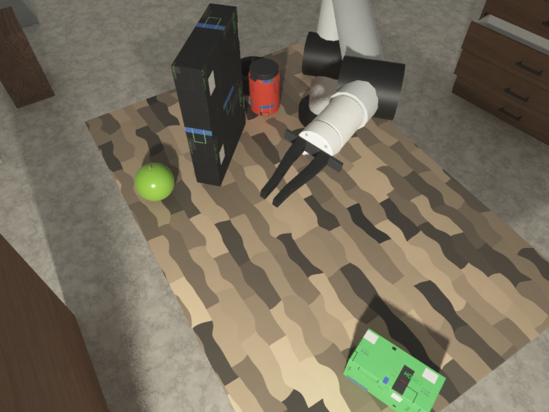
Prompt: The jar seen at (x=264, y=86) is it farther from camera than the box seen at (x=393, y=375)? Write 1 for yes and 0 for no.
Response: 1

Prompt: Distance from camera to point (x=260, y=62): does it exceed 0.8 m? Write 1 for yes and 0 for no.
Response: 1

Prompt: I need to know: is point (x=239, y=312) over 1.8 m from the camera? Write 1 for yes and 0 for no.
Response: 0

Prompt: quick check: point (x=138, y=69) or point (x=310, y=314) closer to cam?
Response: Closer: point (x=310, y=314)

Prompt: is point (x=455, y=356) further away than 0.45 m from cam
Write 1 for yes and 0 for no.
Response: 1

